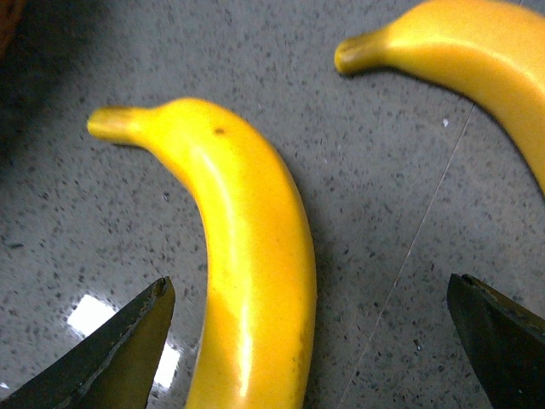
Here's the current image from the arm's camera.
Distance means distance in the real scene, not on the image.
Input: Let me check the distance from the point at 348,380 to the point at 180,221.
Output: 9.8 cm
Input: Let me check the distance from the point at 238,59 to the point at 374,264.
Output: 12.8 cm
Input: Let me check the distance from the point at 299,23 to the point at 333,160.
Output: 8.7 cm
